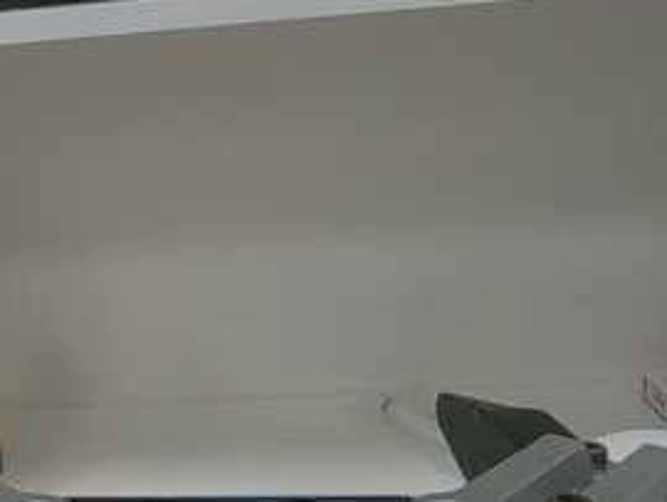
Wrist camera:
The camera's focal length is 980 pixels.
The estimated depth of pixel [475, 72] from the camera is 0.783 m.
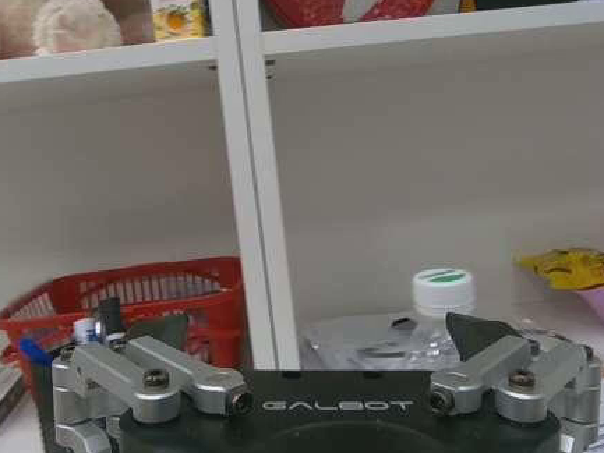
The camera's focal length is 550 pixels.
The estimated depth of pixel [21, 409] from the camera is 0.587 m.
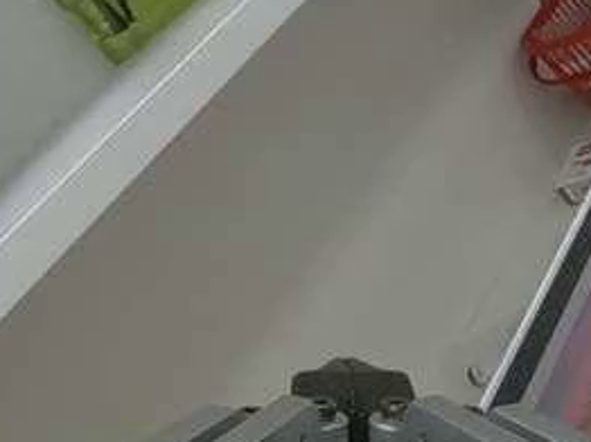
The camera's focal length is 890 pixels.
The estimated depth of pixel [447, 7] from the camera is 0.777 m.
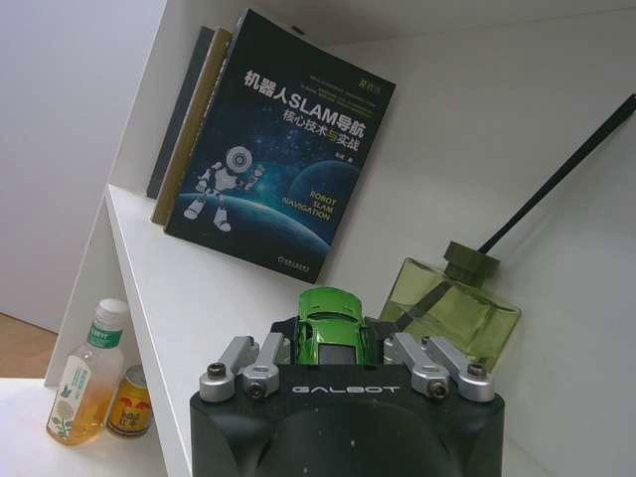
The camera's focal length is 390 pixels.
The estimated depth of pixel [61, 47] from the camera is 1.521 m.
